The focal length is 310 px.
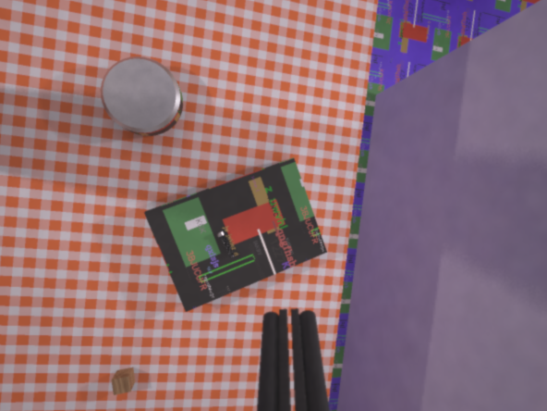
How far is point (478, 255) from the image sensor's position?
2.083 feet

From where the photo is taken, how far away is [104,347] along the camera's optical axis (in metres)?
0.398

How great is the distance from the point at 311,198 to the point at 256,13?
0.253 metres

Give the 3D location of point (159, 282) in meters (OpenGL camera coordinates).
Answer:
(-0.146, -0.098, -0.402)

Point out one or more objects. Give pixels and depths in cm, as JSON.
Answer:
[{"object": "block", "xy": [123, 380], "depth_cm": 38.5}, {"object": "book", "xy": [250, 227], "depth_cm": 38.3}, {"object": "bolt", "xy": [225, 242], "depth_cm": 37.3}, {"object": "can", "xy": [141, 96], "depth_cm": 34.9}]

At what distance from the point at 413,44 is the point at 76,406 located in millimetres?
1424

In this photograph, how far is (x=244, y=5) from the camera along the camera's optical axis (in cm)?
39.1

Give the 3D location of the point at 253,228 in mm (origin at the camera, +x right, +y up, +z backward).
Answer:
(-24, -27, -384)

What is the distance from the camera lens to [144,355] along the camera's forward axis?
40.6 cm

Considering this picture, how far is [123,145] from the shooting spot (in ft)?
1.255

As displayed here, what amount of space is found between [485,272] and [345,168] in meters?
0.422

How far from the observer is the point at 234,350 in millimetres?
424

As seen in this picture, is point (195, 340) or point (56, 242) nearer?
point (56, 242)

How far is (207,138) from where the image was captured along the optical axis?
39.7cm

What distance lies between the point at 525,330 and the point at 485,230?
192mm

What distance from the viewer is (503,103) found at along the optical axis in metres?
0.607
